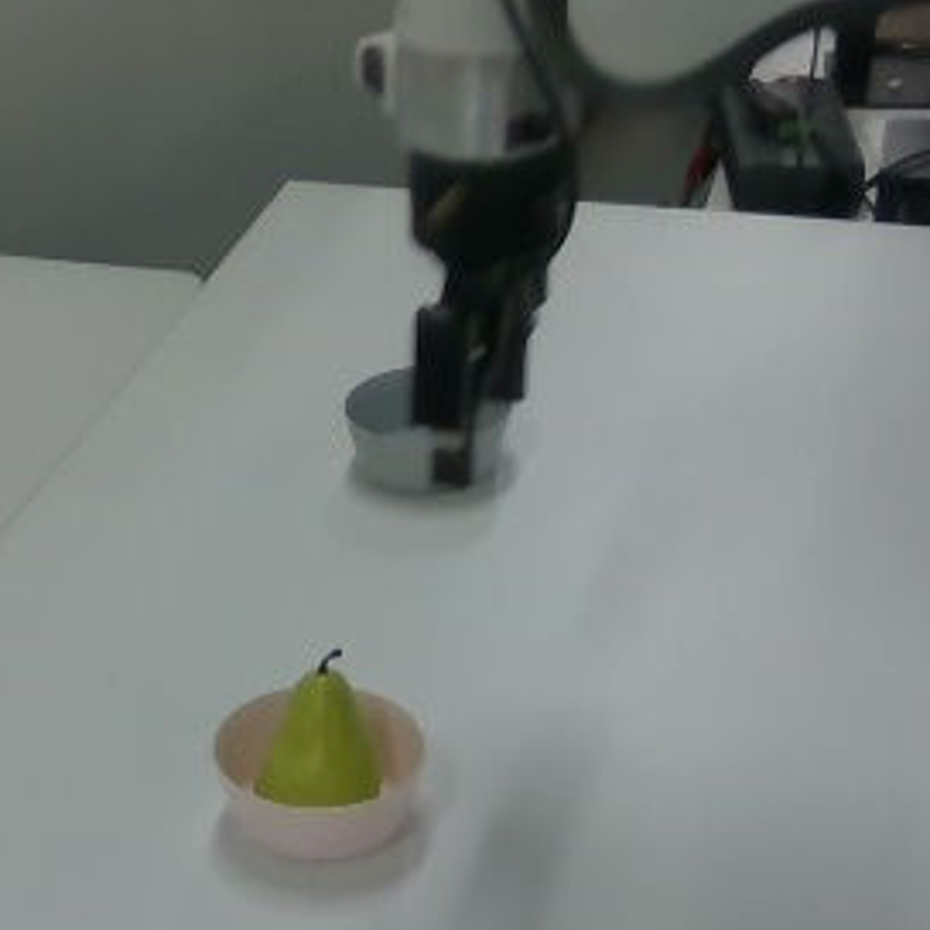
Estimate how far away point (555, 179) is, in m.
0.99
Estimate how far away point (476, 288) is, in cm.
101.1
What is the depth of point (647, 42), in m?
0.82
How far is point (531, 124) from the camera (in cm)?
95.3
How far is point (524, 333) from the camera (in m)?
1.11
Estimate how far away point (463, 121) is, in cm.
95.9
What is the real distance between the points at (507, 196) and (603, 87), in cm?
12.7
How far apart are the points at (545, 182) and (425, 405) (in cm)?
11.8
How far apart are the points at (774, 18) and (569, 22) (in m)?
0.08
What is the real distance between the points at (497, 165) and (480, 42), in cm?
7.2
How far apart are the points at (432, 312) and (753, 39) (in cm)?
21.5
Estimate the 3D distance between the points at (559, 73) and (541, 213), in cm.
6.9
